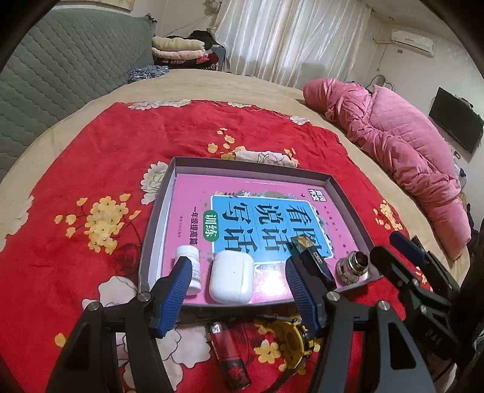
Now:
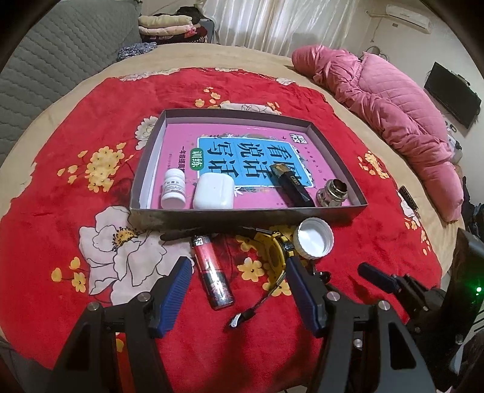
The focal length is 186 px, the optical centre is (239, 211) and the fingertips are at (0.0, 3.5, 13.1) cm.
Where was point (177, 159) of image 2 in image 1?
[189, 225]
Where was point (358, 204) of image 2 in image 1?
[376, 275]
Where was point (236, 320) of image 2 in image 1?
out of view
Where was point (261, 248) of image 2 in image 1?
[279, 330]
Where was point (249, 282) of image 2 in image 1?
[266, 364]
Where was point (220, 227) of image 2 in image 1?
[239, 314]
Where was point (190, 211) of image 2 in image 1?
[208, 306]
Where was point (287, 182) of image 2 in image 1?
[308, 258]
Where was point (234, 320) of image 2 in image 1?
out of view
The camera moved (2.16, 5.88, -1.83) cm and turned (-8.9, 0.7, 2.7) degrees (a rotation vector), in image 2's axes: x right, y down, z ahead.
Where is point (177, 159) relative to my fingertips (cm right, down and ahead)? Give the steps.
Match in image 1: (189, 225)
Lens distortion: too large to triangulate
Depth ≈ 24.8 cm
Right of the camera ≈ -8.9 cm
Down from the camera ≈ -7.4 cm
Offset = (right, down, depth) − fingertips = (-8.9, -7.4, 24.8) − (0.0, 3.5, 13.1) = (-8.9, -10.9, 11.7) cm
Would the fingertips close on that exact spot? no
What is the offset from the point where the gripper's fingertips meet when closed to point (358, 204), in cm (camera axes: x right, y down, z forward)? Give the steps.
Match in image 1: (376, 275)
Lens distortion: too large to triangulate
Depth ≈ 24.0 cm
Right of the camera ≈ 17.8 cm
Down from the camera ≈ -1.1 cm
Offset = (right, down, depth) − fingertips = (17.8, -1.1, 24.0) − (0.0, 3.5, 13.1) = (17.8, -4.6, 10.9) cm
Would the fingertips close on that exact spot? no
